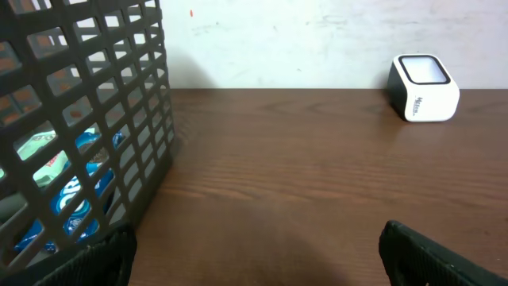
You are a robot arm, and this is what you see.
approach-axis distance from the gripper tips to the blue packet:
7.7 cm
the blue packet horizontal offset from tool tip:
left by 13.6 cm
